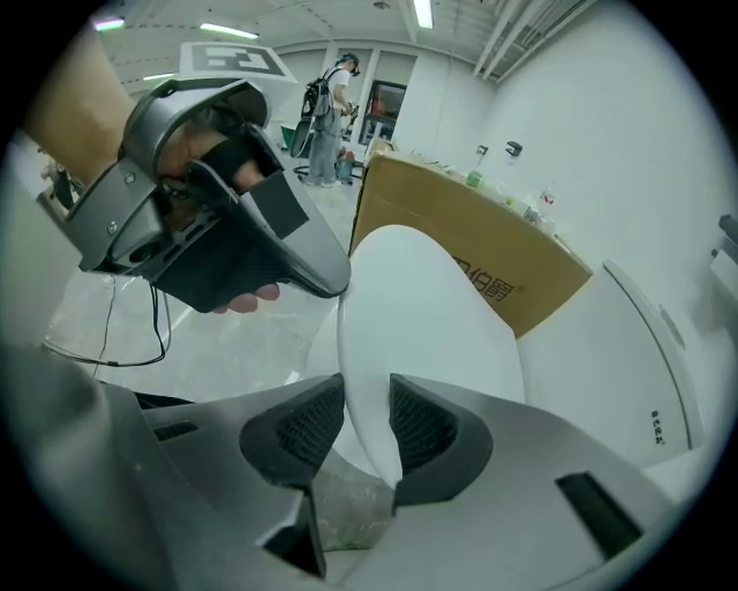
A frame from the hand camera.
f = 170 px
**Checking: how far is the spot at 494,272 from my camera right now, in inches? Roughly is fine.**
It's about 19 inches away.

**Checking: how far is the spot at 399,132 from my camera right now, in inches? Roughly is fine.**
I'd say 102 inches.

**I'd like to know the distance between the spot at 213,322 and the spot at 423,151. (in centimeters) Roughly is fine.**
roughly 389 centimeters

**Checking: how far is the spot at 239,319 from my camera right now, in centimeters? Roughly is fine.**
It's about 65 centimeters away.

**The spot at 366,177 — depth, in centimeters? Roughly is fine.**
The camera is 42 centimeters from the spot at 366,177.

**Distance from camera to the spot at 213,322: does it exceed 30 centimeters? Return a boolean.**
True

